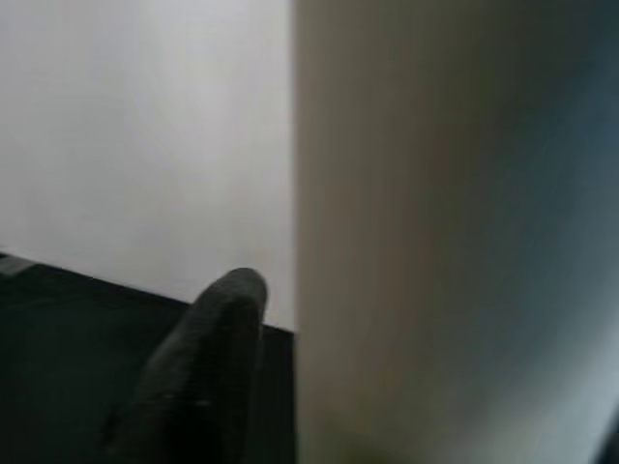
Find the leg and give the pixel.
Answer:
(455,233)

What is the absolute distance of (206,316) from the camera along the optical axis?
7.3 centimetres
